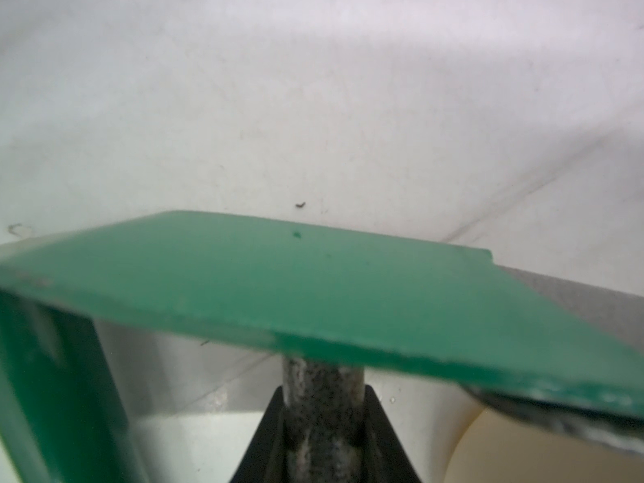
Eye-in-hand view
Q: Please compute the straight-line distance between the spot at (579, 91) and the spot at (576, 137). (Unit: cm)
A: 1.3 centimetres
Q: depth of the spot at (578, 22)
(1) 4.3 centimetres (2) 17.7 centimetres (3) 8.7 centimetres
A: 3
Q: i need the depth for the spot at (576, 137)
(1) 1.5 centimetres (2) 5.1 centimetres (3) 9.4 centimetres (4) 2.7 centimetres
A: 3
